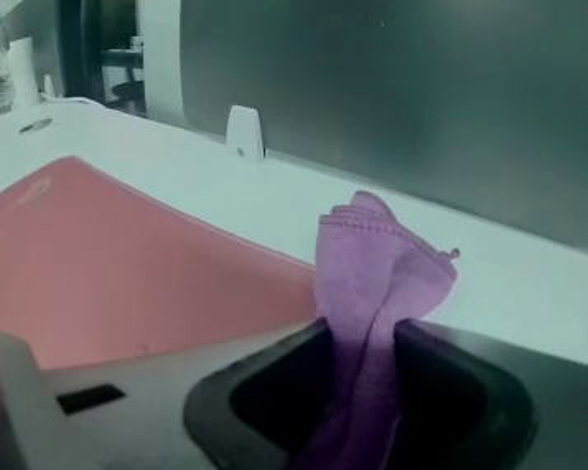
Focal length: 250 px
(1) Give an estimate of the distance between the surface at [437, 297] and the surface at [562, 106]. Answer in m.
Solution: ~0.197 meters
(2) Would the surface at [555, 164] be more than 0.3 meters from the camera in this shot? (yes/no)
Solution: no
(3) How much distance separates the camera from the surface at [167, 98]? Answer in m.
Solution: ~0.639 meters
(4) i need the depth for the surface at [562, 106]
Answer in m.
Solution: ~0.106 meters
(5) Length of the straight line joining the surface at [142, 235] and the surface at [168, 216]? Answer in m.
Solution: ~0.025 meters
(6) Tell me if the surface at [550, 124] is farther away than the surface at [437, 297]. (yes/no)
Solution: yes
